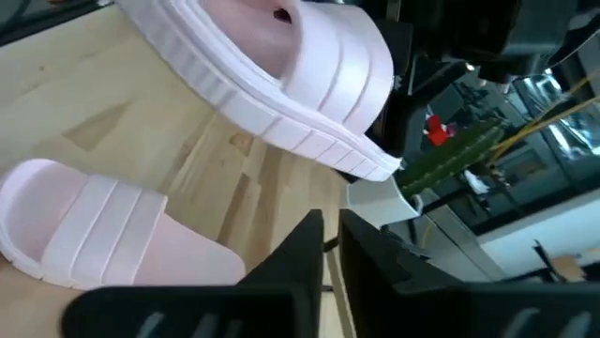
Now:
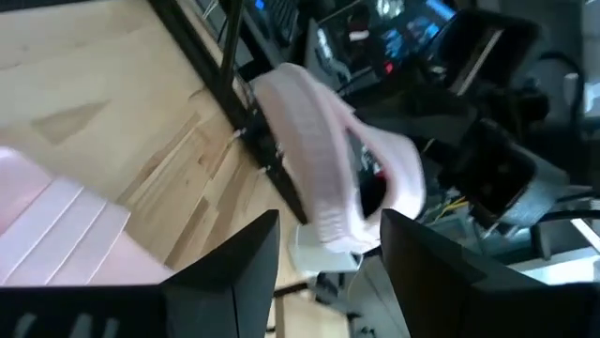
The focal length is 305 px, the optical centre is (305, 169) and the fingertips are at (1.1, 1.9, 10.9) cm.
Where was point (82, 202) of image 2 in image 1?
[118, 193]
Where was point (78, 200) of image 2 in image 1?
[115, 192]
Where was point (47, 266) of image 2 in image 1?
[100, 254]
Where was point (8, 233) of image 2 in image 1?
[61, 230]
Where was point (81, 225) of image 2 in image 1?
[121, 214]
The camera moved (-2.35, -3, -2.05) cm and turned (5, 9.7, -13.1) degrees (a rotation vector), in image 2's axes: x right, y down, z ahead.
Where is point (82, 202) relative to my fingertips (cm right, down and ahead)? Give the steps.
Same point in image 1: (118, 193)
Lens distortion: small
Without the rotation = (118, 193) rotated by (-5, -9.7, 13.1) degrees = (33, 169)
Shift in x = 33 - 82 = -49 px
Pixels from centre = 33 - 305 = -272 px
Depth = (focal length · move right - pixels from centre · move ahead) / shift = (305 · (-2.35) - (-272) · (-2.05)) / (-49) = (-716.75 - 557.6) / (-49) = -1274.35 / (-49) = 26.0 cm
Right of the camera ≈ -19.3 cm
Down from the camera ≈ 2.8 cm
Offset = (right, down, depth) - fingertips = (-19.3, 2.8, 26.0) - (1.1, 1.9, 10.9) = (-20.4, 0.9, 15.1) cm
Between the fingers? no
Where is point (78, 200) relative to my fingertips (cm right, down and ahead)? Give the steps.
Same point in image 1: (115, 192)
Lens distortion: small
Without the rotation = (115, 192) rotated by (-5, -9.7, 13.1) degrees = (30, 167)
Shift in x = 30 - 78 = -48 px
Pixels from centre = 30 - 305 = -275 px
Depth = (focal length · move right - pixels from centre · move ahead) / shift = (305 · (-2.35) - (-275) · (-2.05)) / (-48) = (-716.75 - 563.75) / (-48) = -1280.5 / (-48) = 26.7 cm
Right of the camera ≈ -20.2 cm
Down from the camera ≈ 2.7 cm
Offset = (right, down, depth) - fingertips = (-20.2, 2.7, 26.7) - (1.1, 1.9, 10.9) = (-21.3, 0.8, 15.8) cm
Between the fingers? no
